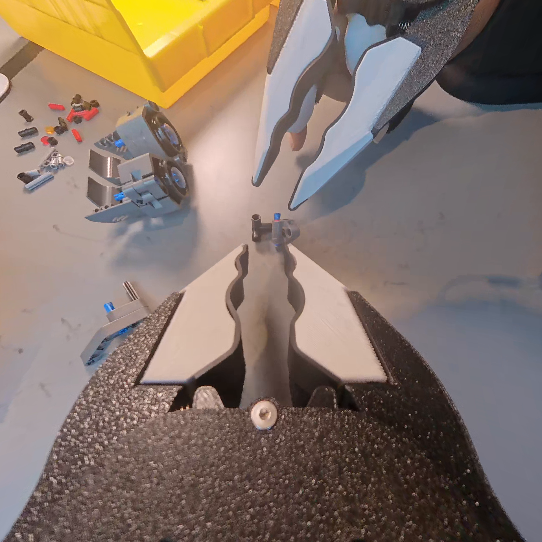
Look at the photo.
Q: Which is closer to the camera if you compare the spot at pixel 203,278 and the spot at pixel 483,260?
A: The spot at pixel 203,278
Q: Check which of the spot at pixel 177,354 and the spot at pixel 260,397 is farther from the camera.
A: The spot at pixel 260,397
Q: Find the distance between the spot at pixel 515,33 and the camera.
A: 198 mm
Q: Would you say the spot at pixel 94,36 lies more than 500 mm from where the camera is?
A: No
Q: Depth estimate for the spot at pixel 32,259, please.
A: 182 mm
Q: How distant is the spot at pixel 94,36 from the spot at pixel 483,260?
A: 369 mm
